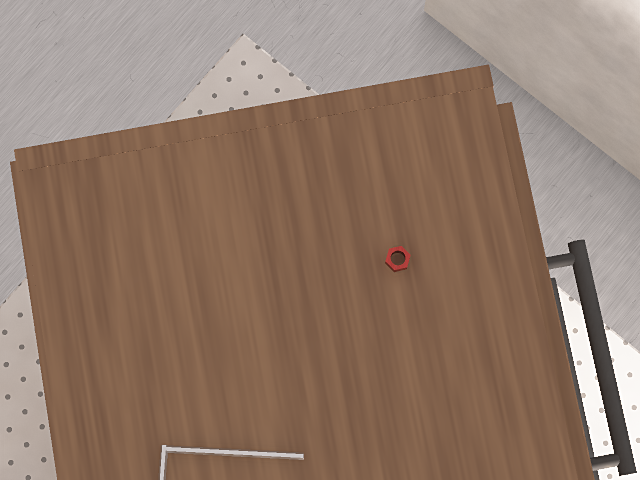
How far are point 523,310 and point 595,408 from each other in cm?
41.5

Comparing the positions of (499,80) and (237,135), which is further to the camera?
(499,80)

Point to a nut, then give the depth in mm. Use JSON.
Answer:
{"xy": [394, 266], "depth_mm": 895}

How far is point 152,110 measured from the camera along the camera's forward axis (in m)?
1.989

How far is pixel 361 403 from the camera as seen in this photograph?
886 mm

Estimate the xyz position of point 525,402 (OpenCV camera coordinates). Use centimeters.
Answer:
(11.6, 9.1, 88.5)

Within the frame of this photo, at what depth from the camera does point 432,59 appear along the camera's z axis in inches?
78.78

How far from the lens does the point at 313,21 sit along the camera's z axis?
2012 mm

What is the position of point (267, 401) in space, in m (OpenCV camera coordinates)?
(-0.030, 0.091, 0.886)

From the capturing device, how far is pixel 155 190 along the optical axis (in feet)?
2.991

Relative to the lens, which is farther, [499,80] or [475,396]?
[499,80]

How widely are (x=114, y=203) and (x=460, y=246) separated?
20.1 centimetres

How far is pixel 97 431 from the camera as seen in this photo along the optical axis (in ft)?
2.898

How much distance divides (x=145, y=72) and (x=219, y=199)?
1.117m

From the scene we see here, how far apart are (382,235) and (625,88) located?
919 mm

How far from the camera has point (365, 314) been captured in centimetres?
89.6

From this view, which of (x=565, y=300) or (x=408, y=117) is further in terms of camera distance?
(x=565, y=300)

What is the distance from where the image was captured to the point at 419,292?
0.899 meters
